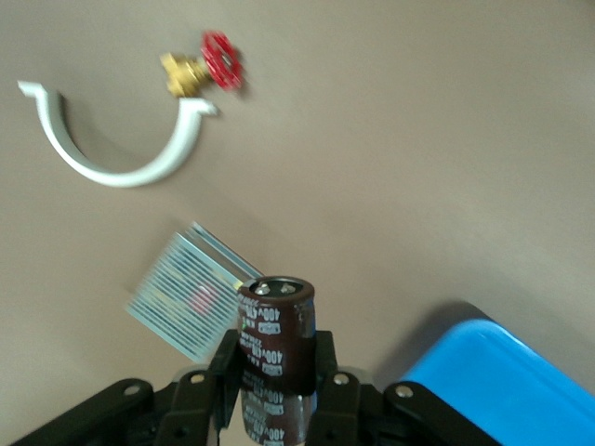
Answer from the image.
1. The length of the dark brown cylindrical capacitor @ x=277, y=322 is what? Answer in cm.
Best guess, 4.1 cm.
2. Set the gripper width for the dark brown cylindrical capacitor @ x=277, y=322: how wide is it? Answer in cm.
Just about 2.8 cm.
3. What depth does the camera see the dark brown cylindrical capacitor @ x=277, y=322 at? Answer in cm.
13.1 cm or so.
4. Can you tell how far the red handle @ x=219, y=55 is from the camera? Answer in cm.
Its depth is about 32.5 cm.
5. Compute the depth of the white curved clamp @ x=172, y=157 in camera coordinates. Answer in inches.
It's about 14.4 in away.
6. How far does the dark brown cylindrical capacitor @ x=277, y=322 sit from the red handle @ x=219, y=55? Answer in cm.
Roughly 27.9 cm in a straight line.
